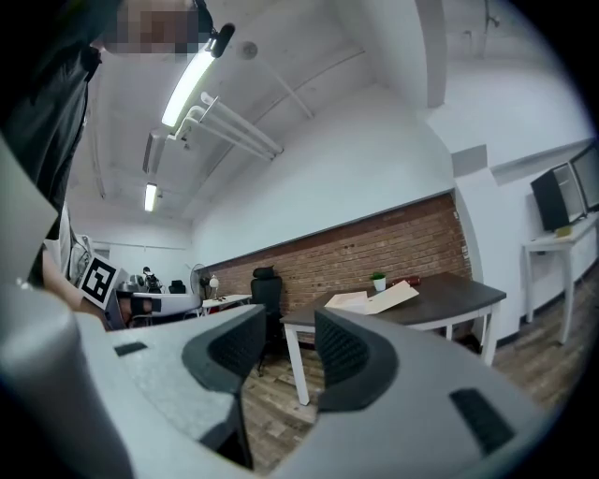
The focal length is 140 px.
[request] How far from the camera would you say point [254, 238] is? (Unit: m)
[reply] 2.11 metres.
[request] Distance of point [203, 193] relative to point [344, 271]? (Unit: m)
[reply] 3.44 metres.
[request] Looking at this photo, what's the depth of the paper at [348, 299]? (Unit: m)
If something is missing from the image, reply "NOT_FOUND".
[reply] 0.95 metres.
